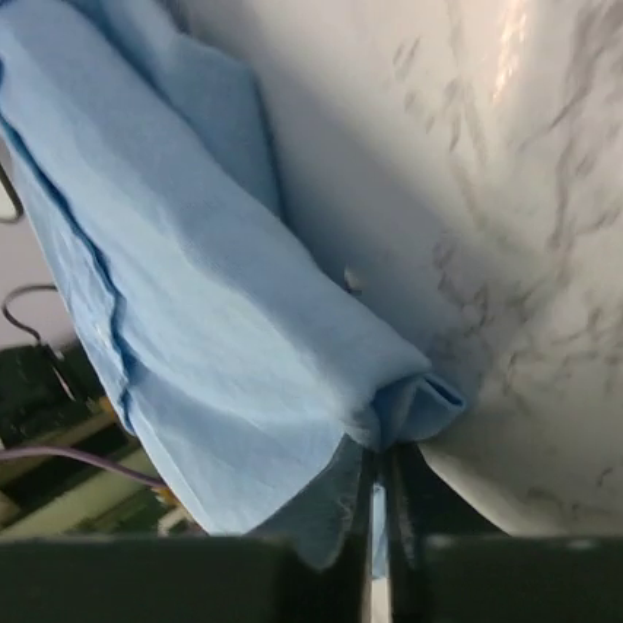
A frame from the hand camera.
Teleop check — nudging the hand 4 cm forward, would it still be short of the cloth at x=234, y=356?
No
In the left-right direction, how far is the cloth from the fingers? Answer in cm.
left: 4.0
